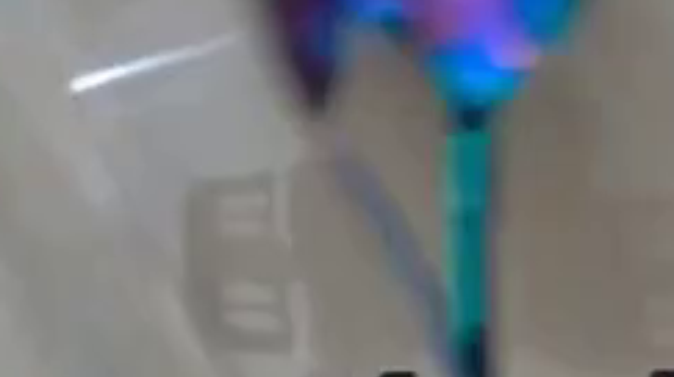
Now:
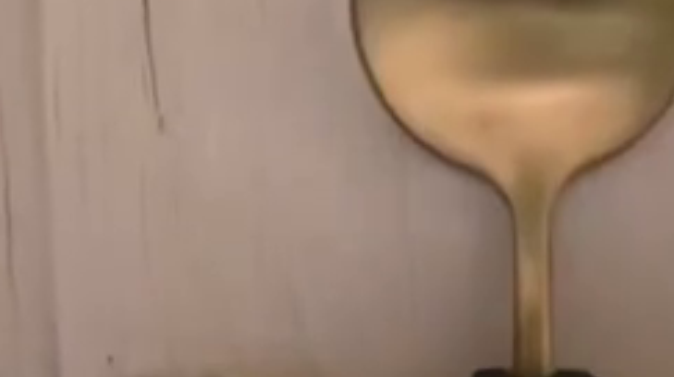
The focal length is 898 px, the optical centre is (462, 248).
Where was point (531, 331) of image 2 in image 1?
moved
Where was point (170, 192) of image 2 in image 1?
out of view
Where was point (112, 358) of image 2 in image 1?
out of view
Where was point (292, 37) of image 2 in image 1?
out of view
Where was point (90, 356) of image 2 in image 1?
out of view
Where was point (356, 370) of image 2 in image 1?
out of view
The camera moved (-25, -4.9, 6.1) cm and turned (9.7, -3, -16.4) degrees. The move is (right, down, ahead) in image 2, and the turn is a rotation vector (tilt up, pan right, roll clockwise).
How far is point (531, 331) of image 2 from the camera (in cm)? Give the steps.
Same point in image 1: it moved, so can't triangulate
Estimated depth ≈ 10.1 cm
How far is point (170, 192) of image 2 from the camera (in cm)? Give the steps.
Same point in image 1: out of view, so can't triangulate
Estimated depth ≈ 10.6 cm
